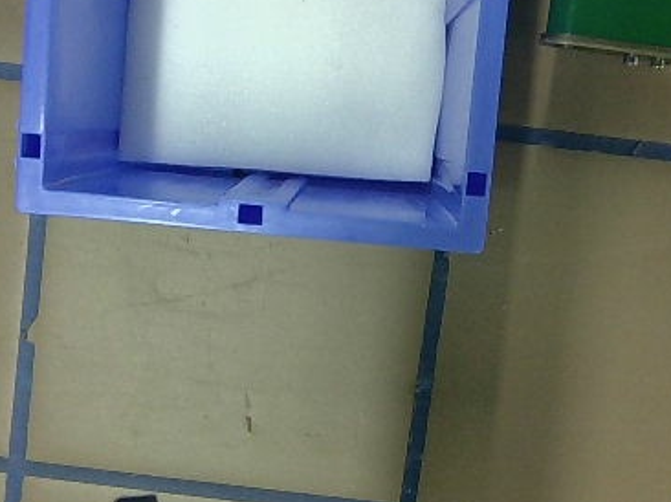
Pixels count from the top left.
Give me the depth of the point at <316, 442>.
0.523m.

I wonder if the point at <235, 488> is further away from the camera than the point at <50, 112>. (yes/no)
Yes.

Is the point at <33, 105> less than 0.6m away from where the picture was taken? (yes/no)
Yes.

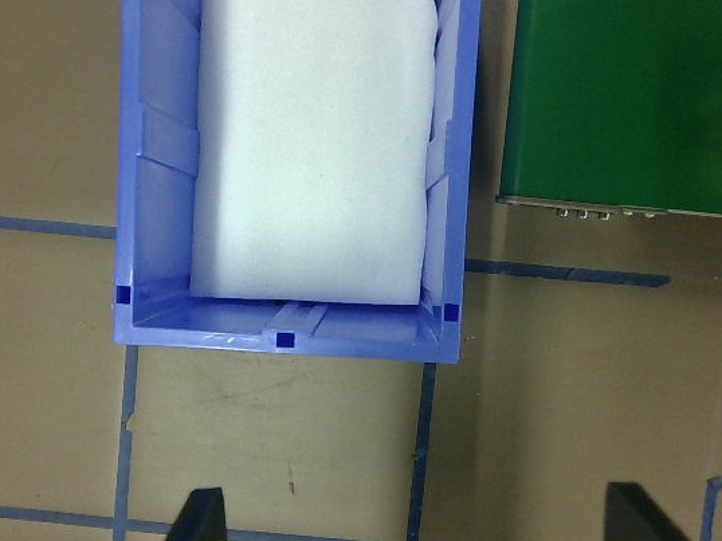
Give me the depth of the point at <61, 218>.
0.497m.

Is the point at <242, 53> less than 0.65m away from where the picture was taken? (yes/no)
Yes.

